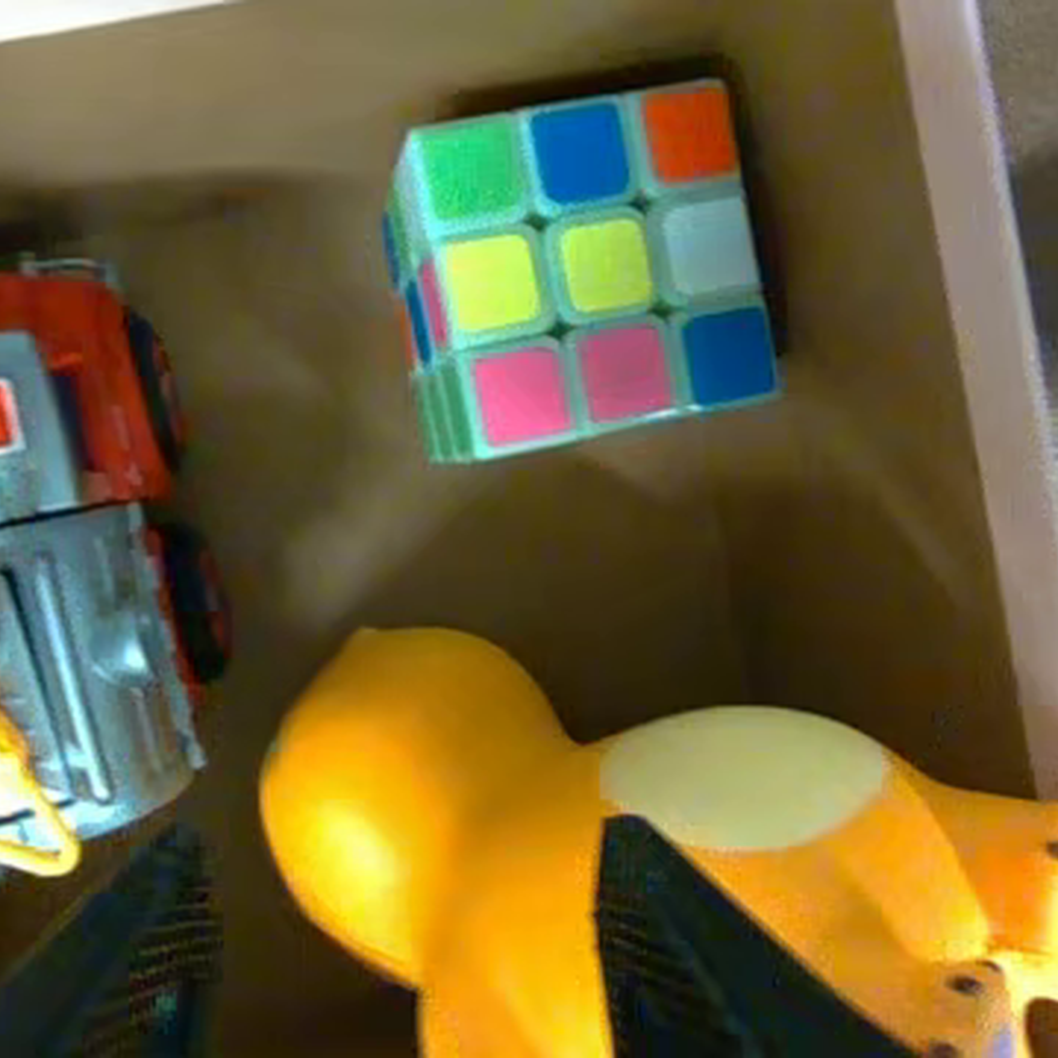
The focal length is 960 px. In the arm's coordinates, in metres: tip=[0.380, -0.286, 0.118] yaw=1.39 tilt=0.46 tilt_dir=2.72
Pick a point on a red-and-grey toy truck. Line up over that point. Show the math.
Red-and-grey toy truck: at (1, 559)
Where the gripper would land: (360, 715)
Error right in the picture ≈ -0.055 m
Error up in the picture ≈ 0.029 m
Picture right, in the arm's axes = (cos(yaw), sin(yaw)) = (cos(1.39), sin(1.39)) = (0.180, 0.984)
Picture up, in the arm's axes = (-sin(yaw), cos(yaw)) = (-0.984, 0.180)
Move = error right × picture right + error up × picture up = -0.055 × (0.180, 0.984) + 0.029 × (-0.984, 0.180) = (-0.038, -0.049) m
Target = tip + move = (0.380, -0.286) + (-0.038, -0.049) = (0.342, -0.335) m
Distance to move = √((-0.038)² + (-0.049)²) = 0.062 m
Lined up before moving (within 0.02 m)? 0.062 ≥ 0.02, so no
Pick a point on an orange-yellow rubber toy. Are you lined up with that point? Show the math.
Orange-yellow rubber toy: at (468, 824)
Where the gripper would land: (360, 715)
Error right in the picture ≈ 0.017 m
Error up in the picture ≈ -0.015 m
Picture right, in the arm's axes = (cos(yaw), sin(yaw)) = (cos(1.39), sin(1.39)) = (0.180, 0.984)
Picture up, in the arm's axes = (-sin(yaw), cos(yaw)) = (-0.984, 0.180)
Move = error right × picture right + error up × picture up = 0.017 × (0.180, 0.984) + (-0.015) × (-0.984, 0.180) = (0.018, 0.014) m
Target = tip + move = (0.380, -0.286) + (0.018, 0.014) = (0.398, -0.272) m
Distance to move = √(0.018² + 0.014²) = 0.023 m
Lined up (within 0.02 m)? 0.023 ≥ 0.02, so no
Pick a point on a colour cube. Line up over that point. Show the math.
Colour cube: at (583, 265)
Where the gripper would land: (360, 715)
Error right in the picture ≈ 0.036 m
Error up in the picture ≈ 0.079 m
Picture right, in the arm's axes = (cos(yaw), sin(yaw)) = (cos(1.39), sin(1.39)) = (0.180, 0.984)
Picture up, in the arm's axes = (-sin(yaw), cos(yaw)) = (-0.984, 0.180)
Move = error right × picture right + error up × picture up = 0.036 × (0.180, 0.984) + 0.079 × (-0.984, 0.180) = (-0.071, 0.050) m
Target = tip + move = (0.380, -0.286) + (-0.071, 0.050) = (0.309, -0.236) m
Distance to move = √((-0.071)² + 0.050²) = 0.087 m
Lined up before moving (within 0.02 m)? 0.087 ≥ 0.02, so no
